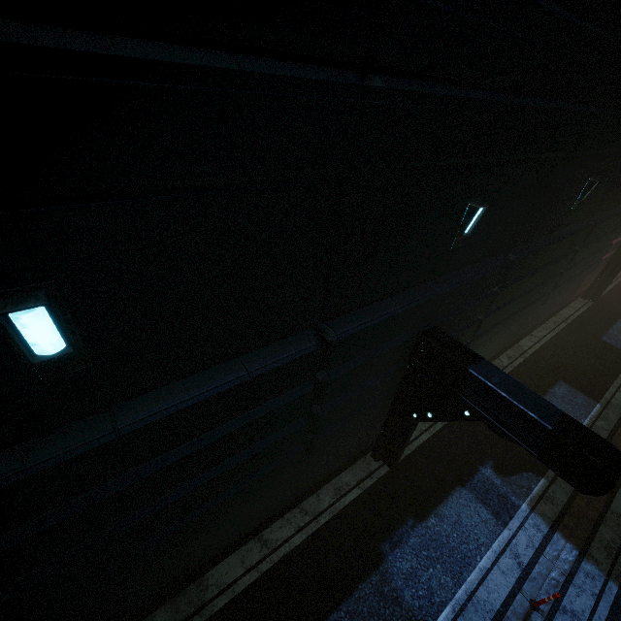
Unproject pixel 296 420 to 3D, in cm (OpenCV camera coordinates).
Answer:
(-25, 193, 544)

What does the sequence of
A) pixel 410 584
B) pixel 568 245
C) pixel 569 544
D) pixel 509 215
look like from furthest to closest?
pixel 568 245
pixel 569 544
pixel 410 584
pixel 509 215

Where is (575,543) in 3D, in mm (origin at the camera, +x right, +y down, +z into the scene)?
(6911, 6077, 8086)

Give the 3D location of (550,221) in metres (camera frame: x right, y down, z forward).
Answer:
(6.56, -2.43, 8.48)

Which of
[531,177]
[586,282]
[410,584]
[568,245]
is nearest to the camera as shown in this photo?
[531,177]

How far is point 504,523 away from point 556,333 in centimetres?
1118

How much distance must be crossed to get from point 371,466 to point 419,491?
1.45 meters

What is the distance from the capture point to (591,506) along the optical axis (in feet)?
29.2

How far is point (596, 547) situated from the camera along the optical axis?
26.6ft

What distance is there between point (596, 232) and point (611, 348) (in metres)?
7.02

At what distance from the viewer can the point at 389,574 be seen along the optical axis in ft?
23.7

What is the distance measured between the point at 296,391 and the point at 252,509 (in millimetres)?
3859

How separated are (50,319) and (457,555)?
9741mm

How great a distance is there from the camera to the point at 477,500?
875cm

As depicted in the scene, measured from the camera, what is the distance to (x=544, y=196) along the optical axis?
7.26 meters

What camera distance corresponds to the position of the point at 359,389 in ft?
21.1

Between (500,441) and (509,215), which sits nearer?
(509,215)

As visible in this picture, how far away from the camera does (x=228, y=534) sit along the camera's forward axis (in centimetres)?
689

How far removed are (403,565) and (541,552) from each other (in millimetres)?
3707

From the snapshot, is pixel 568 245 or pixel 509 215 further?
pixel 568 245

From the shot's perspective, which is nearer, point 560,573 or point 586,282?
point 560,573

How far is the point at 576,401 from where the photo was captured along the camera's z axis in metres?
12.1

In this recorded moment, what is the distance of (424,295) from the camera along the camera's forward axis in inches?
235
